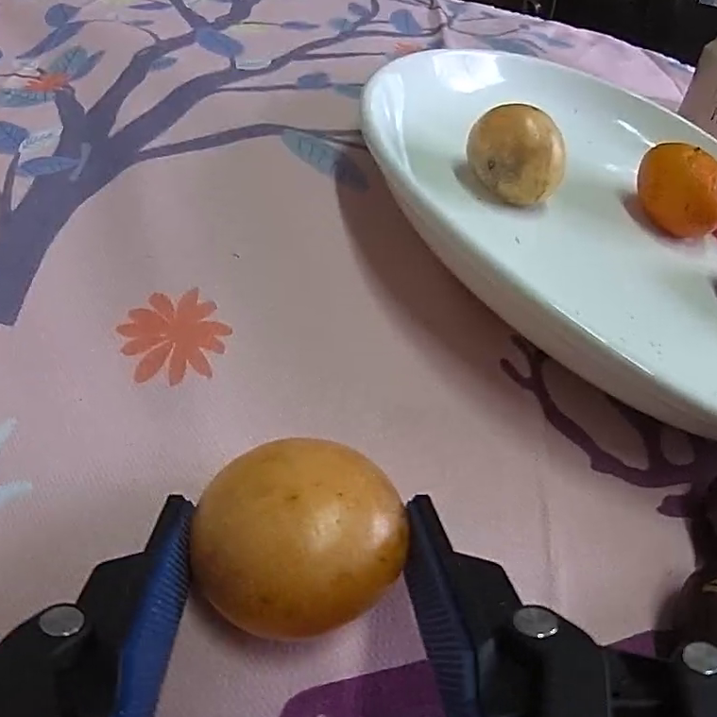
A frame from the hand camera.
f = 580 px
Which direction, right or left, gets the large yellow speckled fruit near column 302, row 533 over to the white plate near column 627, row 307?
A) left
B) right
Answer: B
in the photo, does the white plate near column 627, row 307 have to go down or up to get to the large yellow speckled fruit near column 302, row 533?
A) down
B) up
Answer: A
hey, quick one: if someone slid the white plate near column 627, row 307 over to the large yellow speckled fruit near column 302, row 533, would it be getting closer to the camera or farther from it?
A) farther
B) closer
Answer: B
